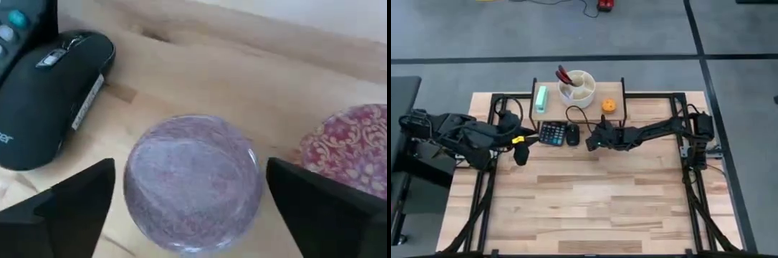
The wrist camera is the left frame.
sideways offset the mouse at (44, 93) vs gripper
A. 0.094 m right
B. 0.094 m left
B. 0.094 m left

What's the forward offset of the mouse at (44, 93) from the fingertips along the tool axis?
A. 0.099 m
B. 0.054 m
B. 0.054 m

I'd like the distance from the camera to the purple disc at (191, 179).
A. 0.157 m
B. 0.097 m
B. 0.097 m

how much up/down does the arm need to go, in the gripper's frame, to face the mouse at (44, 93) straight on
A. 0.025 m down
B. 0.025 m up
B. 0.025 m up

